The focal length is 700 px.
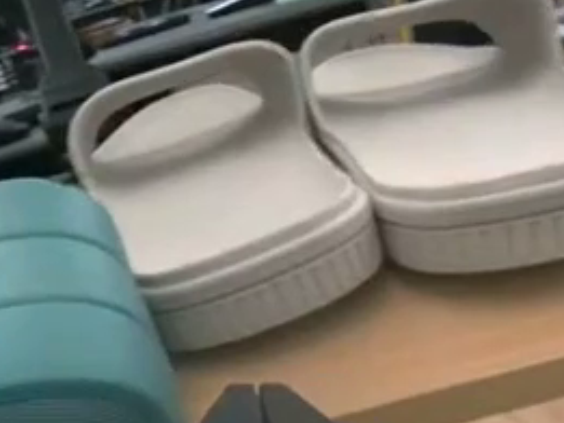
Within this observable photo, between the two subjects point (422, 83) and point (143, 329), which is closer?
point (143, 329)

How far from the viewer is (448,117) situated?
0.903 ft

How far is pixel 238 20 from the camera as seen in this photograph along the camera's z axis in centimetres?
104.0

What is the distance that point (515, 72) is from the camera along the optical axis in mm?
298

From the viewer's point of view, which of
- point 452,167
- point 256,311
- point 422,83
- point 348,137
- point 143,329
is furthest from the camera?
point 422,83

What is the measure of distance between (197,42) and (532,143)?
85.7 centimetres

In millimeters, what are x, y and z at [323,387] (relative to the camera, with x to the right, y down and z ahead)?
(10, 43, 168)

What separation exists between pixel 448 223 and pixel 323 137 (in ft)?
0.37

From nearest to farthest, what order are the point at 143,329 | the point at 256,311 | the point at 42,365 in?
the point at 42,365
the point at 143,329
the point at 256,311

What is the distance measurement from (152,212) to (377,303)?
8.9 centimetres

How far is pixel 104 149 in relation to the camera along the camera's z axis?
342 millimetres

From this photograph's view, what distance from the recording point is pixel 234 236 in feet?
0.64

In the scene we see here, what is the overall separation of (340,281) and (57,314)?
3.22 inches

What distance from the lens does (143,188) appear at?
28.6cm

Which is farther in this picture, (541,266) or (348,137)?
(348,137)

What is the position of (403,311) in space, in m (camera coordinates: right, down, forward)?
(0.032, 0.028, 0.194)

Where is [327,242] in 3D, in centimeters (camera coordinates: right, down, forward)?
(1.1, 0.8, 18.4)

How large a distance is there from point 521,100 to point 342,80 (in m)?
0.10

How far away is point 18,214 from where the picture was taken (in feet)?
0.51

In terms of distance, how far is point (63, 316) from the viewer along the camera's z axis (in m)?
0.13

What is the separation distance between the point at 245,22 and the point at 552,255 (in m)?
0.90

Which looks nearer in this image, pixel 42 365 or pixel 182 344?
pixel 42 365

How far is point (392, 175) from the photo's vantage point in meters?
0.21
